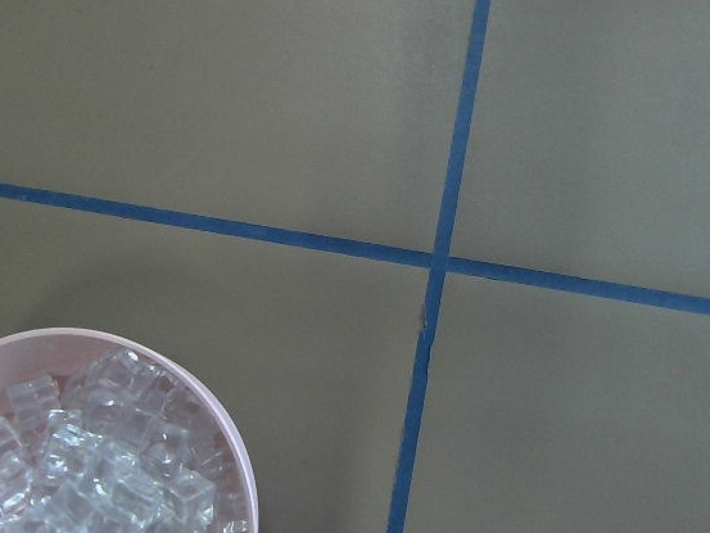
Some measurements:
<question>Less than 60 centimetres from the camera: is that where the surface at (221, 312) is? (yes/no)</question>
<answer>yes</answer>
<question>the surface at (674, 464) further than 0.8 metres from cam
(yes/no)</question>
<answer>no</answer>
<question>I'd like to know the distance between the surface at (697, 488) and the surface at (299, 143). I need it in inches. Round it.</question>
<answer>Roughly 13 inches.</answer>
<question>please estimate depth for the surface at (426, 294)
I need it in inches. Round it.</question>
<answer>The camera is 15 inches from the surface at (426, 294).</answer>
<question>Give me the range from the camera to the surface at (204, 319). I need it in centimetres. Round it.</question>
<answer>Roughly 39 centimetres.</answer>
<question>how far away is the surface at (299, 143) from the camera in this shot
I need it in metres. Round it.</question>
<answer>Close to 0.40 metres.</answer>
